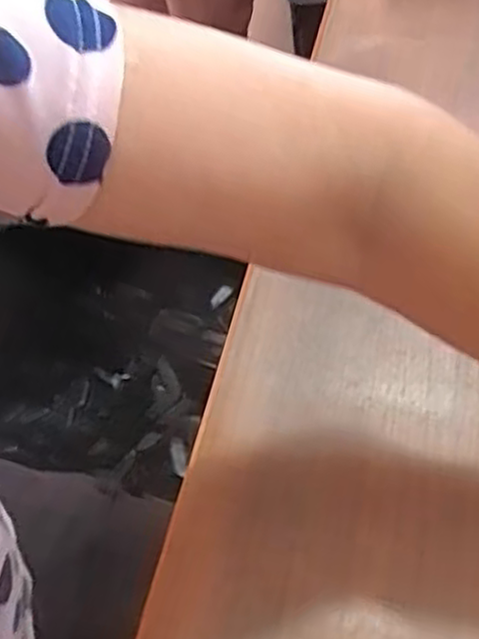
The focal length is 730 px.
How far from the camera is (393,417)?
0.405 meters

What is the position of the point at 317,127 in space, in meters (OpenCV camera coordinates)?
(0.026, -0.062, 0.229)

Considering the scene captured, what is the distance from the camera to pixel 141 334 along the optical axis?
1.085m

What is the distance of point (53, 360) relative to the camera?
113.1 centimetres

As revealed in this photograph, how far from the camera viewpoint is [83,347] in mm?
1142

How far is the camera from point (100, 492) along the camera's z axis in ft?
1.878

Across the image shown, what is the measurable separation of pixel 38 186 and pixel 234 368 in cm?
23.2

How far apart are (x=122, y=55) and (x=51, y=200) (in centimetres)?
4.7

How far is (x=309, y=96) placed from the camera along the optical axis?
0.754 feet

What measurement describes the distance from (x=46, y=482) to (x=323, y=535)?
0.252m

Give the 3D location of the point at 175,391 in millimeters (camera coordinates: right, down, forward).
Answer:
(-75, 90, 1018)

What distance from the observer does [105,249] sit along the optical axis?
115.8 cm

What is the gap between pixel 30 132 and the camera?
8.24 inches

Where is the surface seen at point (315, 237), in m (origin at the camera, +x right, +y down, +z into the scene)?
(0.028, -0.029, 0.251)

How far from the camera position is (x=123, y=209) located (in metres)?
0.247

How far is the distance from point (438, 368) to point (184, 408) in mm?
627
